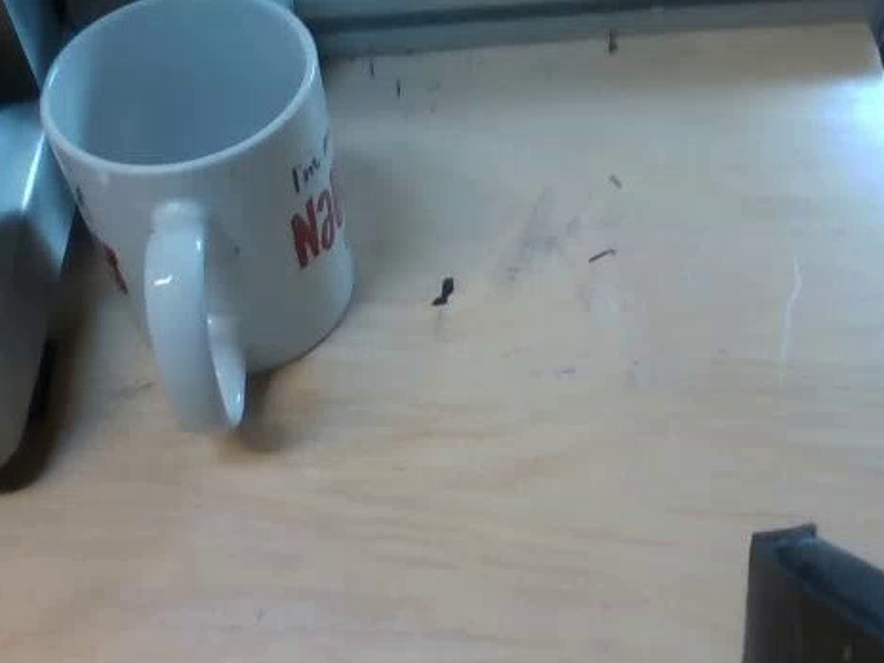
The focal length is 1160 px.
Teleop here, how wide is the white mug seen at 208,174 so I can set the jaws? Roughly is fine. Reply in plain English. The breadth of the white mug seen at 208,174 is about 7 cm.
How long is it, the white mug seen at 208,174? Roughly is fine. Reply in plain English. In real life, the white mug seen at 208,174 is about 12 cm long.
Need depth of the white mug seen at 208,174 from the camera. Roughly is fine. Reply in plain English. The white mug seen at 208,174 is at a depth of 31 cm.
